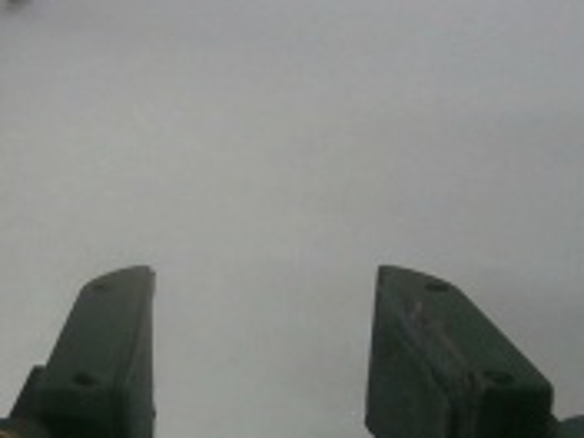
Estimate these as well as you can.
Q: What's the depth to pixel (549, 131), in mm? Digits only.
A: 169
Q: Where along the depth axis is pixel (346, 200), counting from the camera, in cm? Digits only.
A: 17.7
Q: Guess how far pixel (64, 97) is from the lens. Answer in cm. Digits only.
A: 24.1
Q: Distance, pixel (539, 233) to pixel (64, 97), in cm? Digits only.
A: 15.9
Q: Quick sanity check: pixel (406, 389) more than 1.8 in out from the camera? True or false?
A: True.
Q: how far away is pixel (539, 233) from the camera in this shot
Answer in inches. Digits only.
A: 6.1
